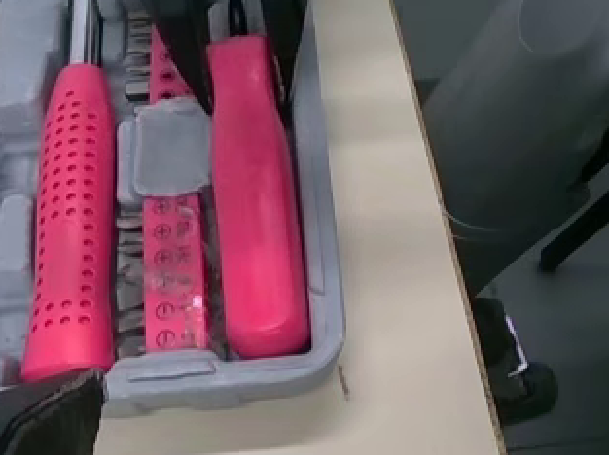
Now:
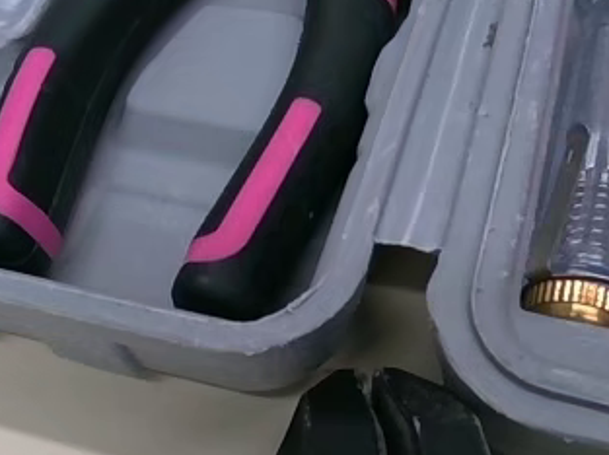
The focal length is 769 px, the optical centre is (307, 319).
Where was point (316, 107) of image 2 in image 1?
out of view
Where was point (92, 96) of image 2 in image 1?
out of view
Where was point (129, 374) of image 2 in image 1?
out of view
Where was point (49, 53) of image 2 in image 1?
out of view
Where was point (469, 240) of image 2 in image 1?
out of view
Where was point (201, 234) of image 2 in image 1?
out of view
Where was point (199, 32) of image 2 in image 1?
out of view
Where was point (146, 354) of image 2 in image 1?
out of view
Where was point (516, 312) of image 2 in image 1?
out of view
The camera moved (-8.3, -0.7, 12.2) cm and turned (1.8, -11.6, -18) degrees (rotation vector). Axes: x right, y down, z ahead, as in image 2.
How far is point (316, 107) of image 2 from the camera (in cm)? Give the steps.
Same point in image 1: out of view, so can't triangulate
Depth ≈ 9.9 cm
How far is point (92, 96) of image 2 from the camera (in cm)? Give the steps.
Same point in image 1: out of view, so can't triangulate
Depth ≈ 11.1 cm
